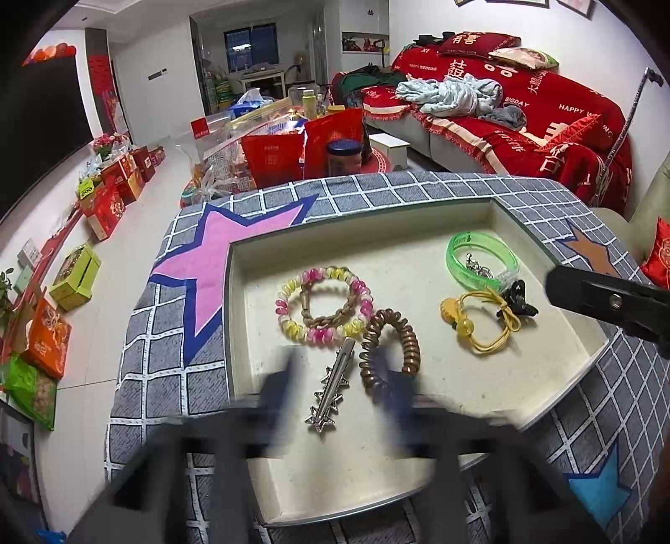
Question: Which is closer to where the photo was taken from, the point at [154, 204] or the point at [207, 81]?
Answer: The point at [154, 204].

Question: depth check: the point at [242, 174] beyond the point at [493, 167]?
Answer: No.

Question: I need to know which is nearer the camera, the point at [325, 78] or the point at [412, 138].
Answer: The point at [412, 138].

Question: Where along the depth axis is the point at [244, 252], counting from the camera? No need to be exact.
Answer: 21 cm.

